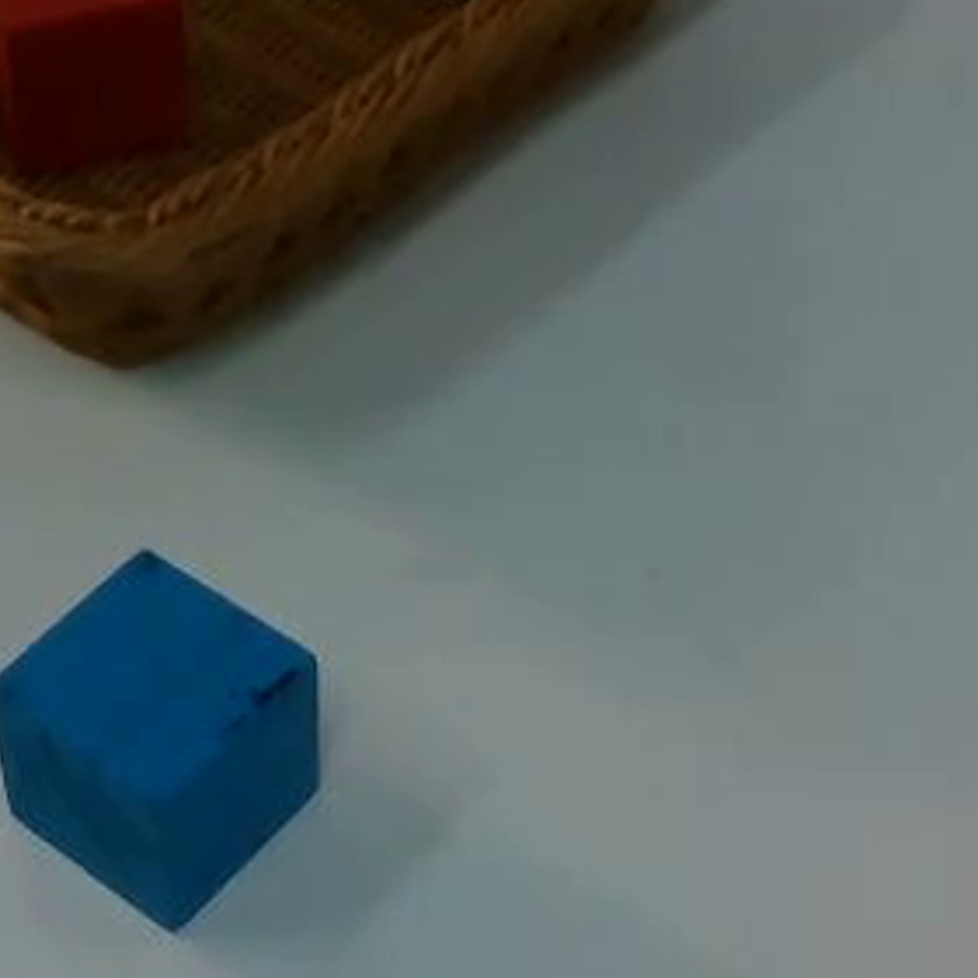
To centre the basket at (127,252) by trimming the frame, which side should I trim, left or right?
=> right
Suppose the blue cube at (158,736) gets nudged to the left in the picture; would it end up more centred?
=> no
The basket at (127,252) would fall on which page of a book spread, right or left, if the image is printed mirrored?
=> right
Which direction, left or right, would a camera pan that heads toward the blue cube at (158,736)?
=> left
